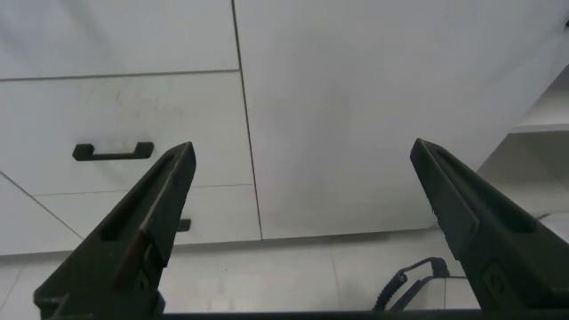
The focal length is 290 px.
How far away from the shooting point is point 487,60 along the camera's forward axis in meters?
0.335

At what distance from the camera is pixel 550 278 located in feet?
0.214

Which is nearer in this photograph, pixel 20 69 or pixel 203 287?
pixel 20 69

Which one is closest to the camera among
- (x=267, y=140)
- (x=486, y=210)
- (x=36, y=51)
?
(x=486, y=210)

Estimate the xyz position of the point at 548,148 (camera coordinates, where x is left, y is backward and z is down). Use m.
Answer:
(-0.686, -0.732, -0.039)

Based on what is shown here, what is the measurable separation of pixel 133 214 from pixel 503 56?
0.414 meters

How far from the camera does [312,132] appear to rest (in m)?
0.406

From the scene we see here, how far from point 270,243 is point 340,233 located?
0.653ft

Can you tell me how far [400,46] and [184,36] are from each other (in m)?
0.227

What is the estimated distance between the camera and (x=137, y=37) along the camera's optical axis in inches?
11.12

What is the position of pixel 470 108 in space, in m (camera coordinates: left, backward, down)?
(-0.259, -0.394, -0.076)

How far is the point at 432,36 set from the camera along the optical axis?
1.002ft

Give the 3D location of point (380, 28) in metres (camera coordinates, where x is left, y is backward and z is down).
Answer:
(-0.099, -0.294, -0.139)

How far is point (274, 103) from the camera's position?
0.360 metres

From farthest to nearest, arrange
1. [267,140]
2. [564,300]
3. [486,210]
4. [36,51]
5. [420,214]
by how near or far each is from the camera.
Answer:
[420,214] > [267,140] > [36,51] > [486,210] > [564,300]

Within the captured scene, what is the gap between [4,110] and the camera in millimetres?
335

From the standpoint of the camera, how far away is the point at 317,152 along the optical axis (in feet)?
1.444

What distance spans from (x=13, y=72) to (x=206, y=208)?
0.333m

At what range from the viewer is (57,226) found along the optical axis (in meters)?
0.549

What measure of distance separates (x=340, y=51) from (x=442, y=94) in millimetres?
160

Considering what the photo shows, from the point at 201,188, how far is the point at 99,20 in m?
0.288

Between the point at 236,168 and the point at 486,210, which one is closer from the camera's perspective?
the point at 486,210

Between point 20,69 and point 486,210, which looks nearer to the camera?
point 486,210
